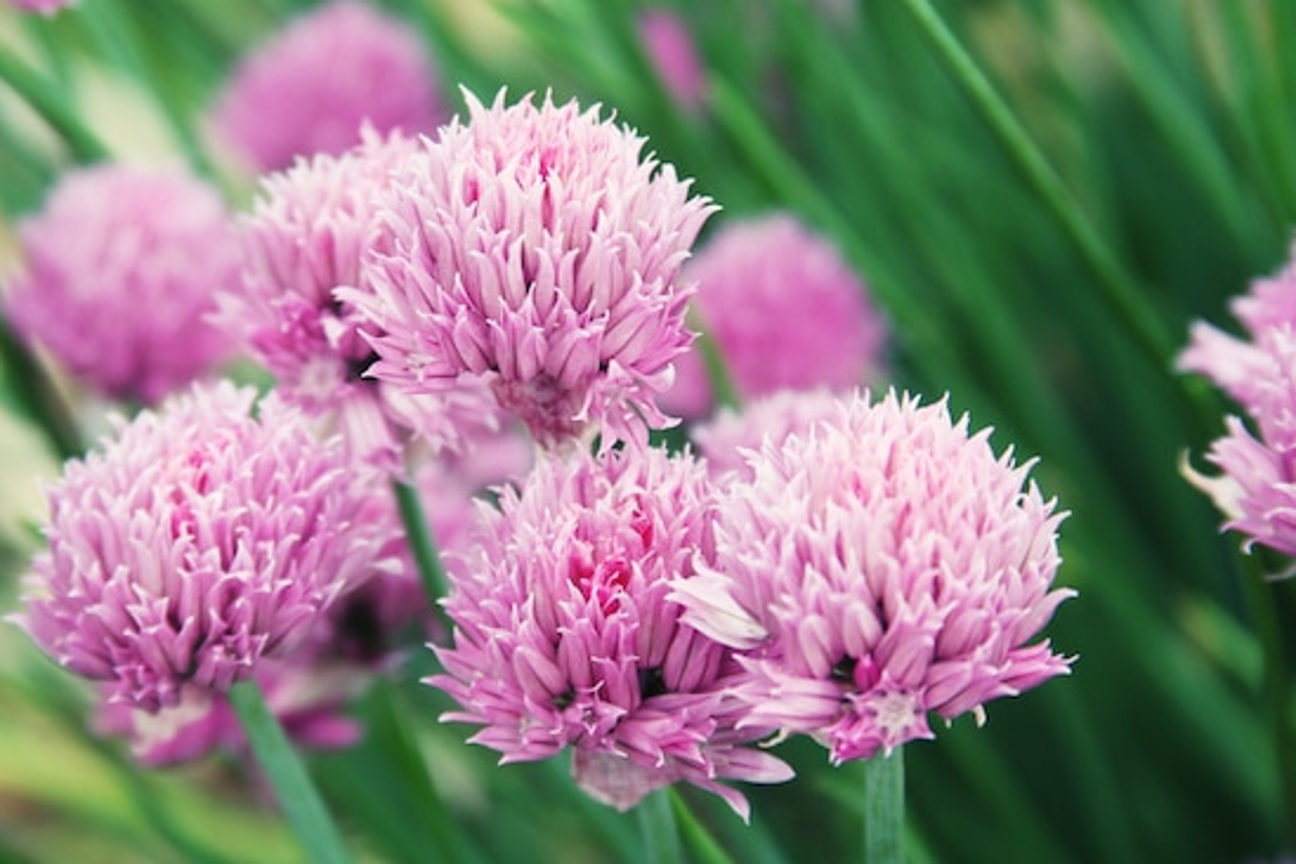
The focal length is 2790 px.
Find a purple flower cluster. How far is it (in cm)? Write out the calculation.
Location: (201, 548)
Endpoints: (36, 638), (352, 463)
Apparent span = √((352 − 36)² + (638 − 463)²) = 361 px
Real span ≈ 3.2 cm
Depth = focal length × real span / apparent span = 2790 × 3.2 / 361 = 24.7 cm
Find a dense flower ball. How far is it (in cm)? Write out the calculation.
Location: (881, 579)
Endpoints: (721, 640), (1051, 504)
Apparent span = √((1051 − 721)² + (640 − 504)²) = 357 px
Real span ≈ 2.8 cm
Depth = focal length × real span / apparent span = 2790 × 2.8 / 357 = 21.9 cm
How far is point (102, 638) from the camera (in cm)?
24.5
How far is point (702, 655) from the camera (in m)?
0.229
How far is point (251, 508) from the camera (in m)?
0.245
